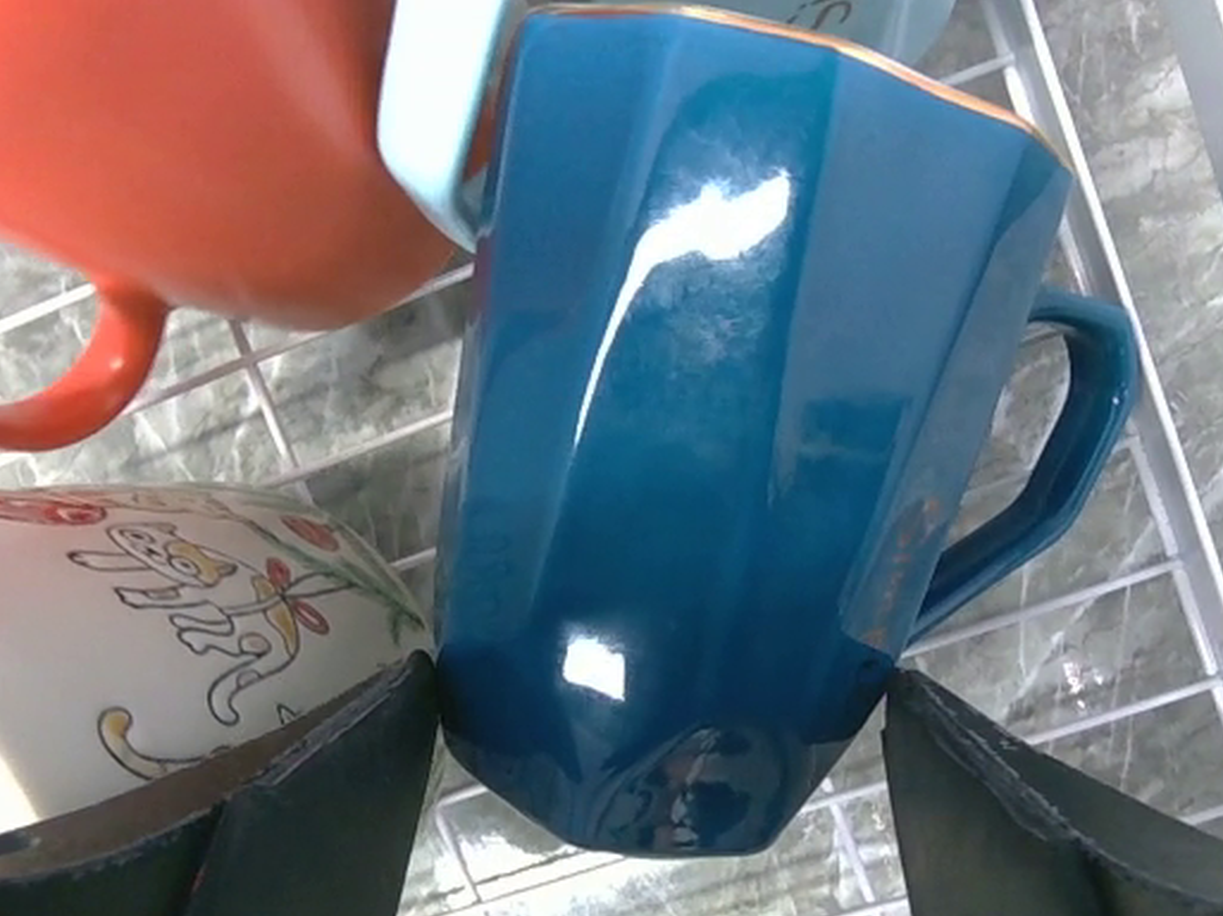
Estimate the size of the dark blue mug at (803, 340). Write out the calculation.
Real span ≈ 10.8 cm
Edges: (734, 853), (843, 45)
Span in pixels = √((843 - 734)² + (853 - 45)²) = 815 px
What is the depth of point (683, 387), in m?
0.111
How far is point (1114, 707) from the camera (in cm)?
23.7
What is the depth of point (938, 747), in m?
0.119
